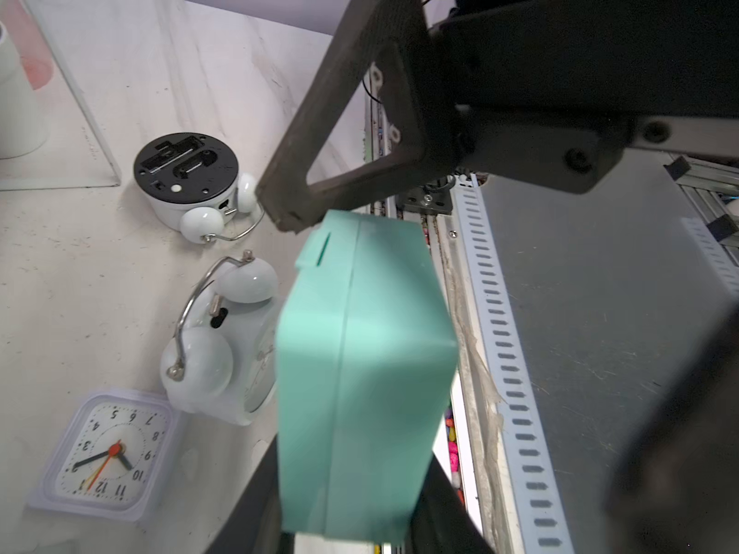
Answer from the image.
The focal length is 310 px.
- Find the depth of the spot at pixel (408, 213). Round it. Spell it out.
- thirty-eight centimetres
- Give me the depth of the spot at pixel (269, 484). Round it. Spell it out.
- seven centimetres
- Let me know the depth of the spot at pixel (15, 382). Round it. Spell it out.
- twenty-one centimetres
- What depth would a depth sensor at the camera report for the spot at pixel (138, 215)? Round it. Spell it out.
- twenty-nine centimetres
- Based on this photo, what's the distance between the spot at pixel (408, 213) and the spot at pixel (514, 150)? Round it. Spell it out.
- twenty-eight centimetres
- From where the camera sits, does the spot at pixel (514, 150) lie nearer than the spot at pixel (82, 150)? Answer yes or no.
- yes
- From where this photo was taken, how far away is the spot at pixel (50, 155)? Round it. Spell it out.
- thirty centimetres
